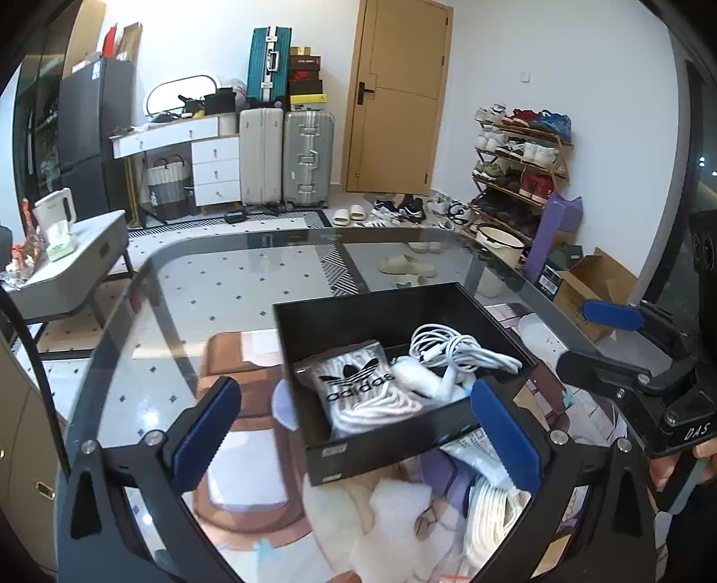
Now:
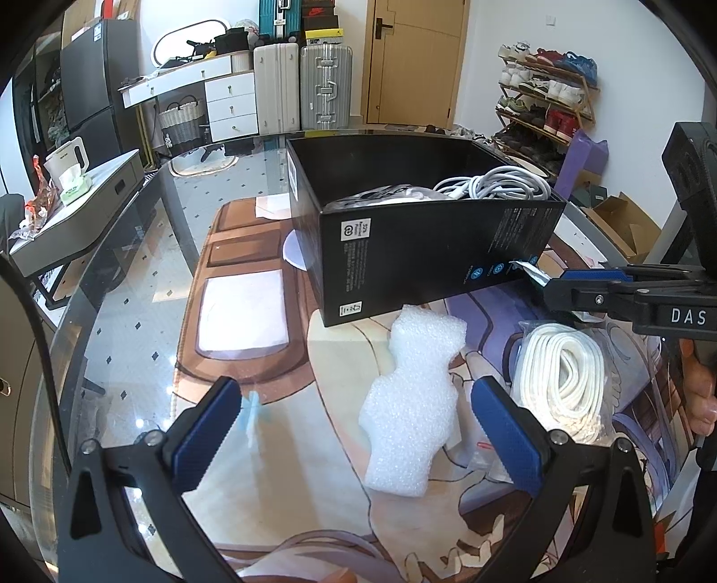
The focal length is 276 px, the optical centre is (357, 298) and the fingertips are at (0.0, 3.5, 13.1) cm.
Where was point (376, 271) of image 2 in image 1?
[353, 457]
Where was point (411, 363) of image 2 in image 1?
[386, 521]
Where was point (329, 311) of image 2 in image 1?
[314, 479]
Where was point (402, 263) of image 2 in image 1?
[377, 450]
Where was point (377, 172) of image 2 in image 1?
[356, 325]
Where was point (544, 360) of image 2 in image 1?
[491, 511]
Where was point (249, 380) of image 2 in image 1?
[259, 530]
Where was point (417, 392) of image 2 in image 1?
[391, 543]
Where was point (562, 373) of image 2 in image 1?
[508, 516]
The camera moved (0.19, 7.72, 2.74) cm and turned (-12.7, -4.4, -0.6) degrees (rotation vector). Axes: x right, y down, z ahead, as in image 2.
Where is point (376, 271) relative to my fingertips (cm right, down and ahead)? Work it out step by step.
In image 1: (353, 457)
Lens distortion: too large to triangulate
Estimated depth: about 13.6 cm
Right of the camera = (x - centre x) * depth / focal length = (376 - 357) * 13.6 / 276 = 0.9 cm
Down from the camera = (y - centre y) * depth / focal length = (271 - 298) * 13.6 / 276 = -1.3 cm
Offset = (right, down, depth) - fingertips = (0.9, -1.3, 13.6) - (0.0, 3.5, 13.1) = (0.9, -4.8, 0.5) cm
Would the fingertips close on that exact spot? no
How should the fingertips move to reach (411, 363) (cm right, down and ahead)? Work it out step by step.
In image 1: (386, 521)
Lens distortion: too large to triangulate
Estimated depth: about 12.1 cm
Right of the camera: about 2.4 cm
Down from the camera: about 3.0 cm
Offset = (right, down, depth) - fingertips = (2.4, 3.0, 12.1) - (0.0, 3.5, 13.1) = (2.4, -0.5, -1.0) cm
Would the fingertips close on that exact spot? maybe
